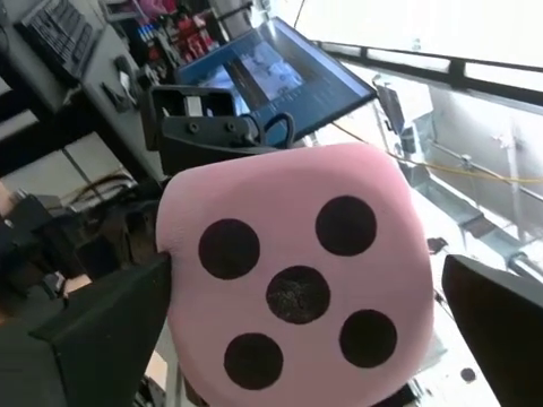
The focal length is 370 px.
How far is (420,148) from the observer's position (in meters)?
4.129

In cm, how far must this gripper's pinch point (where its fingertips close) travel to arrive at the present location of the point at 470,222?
434.3

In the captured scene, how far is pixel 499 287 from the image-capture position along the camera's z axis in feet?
0.271

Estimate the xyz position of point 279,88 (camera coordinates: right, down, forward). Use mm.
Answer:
(17, -222, 714)

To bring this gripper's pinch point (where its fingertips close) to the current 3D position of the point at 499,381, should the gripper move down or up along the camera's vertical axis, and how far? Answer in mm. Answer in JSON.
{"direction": "down", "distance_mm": 22}

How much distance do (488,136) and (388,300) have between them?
3.891 meters

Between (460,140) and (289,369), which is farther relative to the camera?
(460,140)

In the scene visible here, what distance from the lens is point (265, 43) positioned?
0.829 metres

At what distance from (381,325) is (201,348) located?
52mm

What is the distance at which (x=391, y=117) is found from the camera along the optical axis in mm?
3948

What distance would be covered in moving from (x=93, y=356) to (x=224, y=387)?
4.8cm

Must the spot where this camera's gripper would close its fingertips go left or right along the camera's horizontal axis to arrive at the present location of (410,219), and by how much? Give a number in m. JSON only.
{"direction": "right", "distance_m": 0.028}

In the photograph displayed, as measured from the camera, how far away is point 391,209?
10.4cm

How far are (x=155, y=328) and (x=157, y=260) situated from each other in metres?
0.017

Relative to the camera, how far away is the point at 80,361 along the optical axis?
6.6cm

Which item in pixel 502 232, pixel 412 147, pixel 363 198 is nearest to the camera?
pixel 363 198

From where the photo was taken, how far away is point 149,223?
0.186m

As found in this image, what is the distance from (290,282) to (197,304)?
28mm

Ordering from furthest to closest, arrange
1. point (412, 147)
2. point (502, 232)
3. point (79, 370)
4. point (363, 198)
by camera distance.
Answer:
point (412, 147)
point (502, 232)
point (363, 198)
point (79, 370)

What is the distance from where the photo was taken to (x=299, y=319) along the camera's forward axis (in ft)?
0.348

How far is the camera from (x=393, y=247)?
0.342ft

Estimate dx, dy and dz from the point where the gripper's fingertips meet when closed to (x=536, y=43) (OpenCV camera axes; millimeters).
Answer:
(1576, -976, 2054)

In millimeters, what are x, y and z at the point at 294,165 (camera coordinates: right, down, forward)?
(7, -11, 106)

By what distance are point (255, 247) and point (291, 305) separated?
0.020 m

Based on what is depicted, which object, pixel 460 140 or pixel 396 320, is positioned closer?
pixel 396 320

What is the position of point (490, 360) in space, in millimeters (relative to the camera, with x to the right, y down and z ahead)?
(52, 37, 86)
